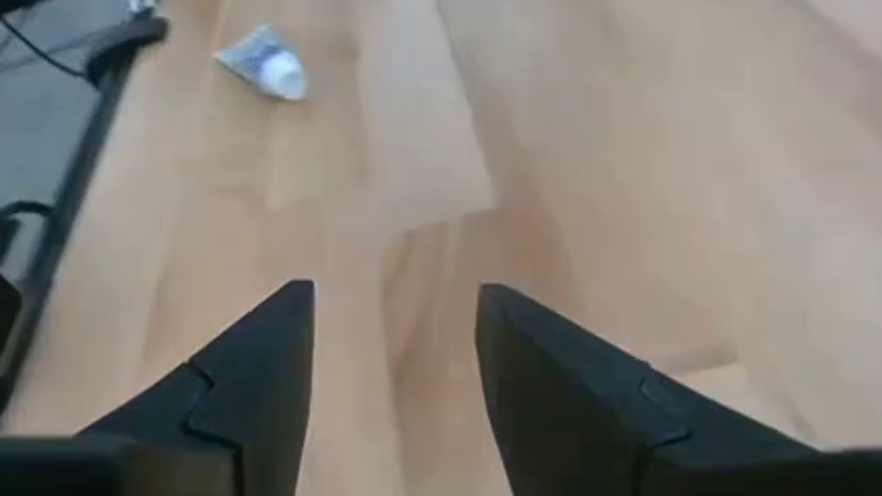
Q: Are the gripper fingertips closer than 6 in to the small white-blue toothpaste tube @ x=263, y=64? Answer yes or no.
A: No
